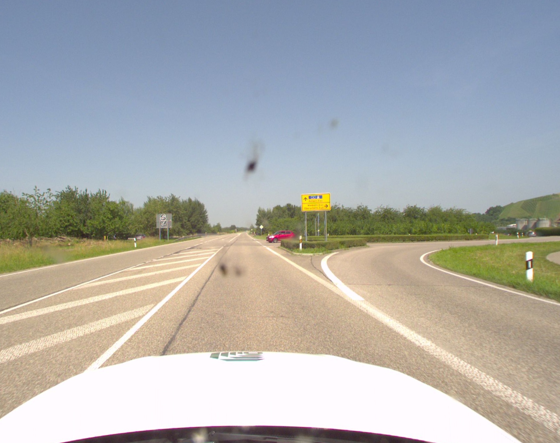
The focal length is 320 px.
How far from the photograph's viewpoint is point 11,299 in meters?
6.68

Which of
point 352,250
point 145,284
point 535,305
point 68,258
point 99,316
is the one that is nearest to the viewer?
point 99,316

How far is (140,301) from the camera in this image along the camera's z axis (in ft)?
21.9

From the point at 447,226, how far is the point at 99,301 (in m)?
66.1

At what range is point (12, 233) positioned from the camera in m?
28.4

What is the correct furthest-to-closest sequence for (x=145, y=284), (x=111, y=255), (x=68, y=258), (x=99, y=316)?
(x=111, y=255) → (x=68, y=258) → (x=145, y=284) → (x=99, y=316)

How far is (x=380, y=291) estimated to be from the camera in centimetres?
830

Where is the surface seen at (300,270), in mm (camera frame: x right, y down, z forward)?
(670, 1833, 12419)

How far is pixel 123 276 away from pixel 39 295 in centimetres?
348

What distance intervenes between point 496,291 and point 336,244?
15.3 meters

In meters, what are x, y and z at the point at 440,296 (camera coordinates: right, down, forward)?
(3.50, 1.67, 7.82)

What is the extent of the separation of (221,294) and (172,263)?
8.20 metres

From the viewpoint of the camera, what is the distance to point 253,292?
26.1 ft

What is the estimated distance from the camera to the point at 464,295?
8034 millimetres

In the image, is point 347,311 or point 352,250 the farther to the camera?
point 352,250

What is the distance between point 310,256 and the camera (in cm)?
1874

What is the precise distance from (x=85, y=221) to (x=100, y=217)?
7.29 ft

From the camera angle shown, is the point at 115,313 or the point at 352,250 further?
the point at 352,250

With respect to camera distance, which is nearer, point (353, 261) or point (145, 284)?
point (145, 284)

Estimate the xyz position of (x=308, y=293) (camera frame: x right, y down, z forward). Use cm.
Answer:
(61, 170, 785)

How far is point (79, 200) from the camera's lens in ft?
153

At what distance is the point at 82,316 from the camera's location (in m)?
5.41

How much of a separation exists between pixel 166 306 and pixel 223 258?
11.8 m
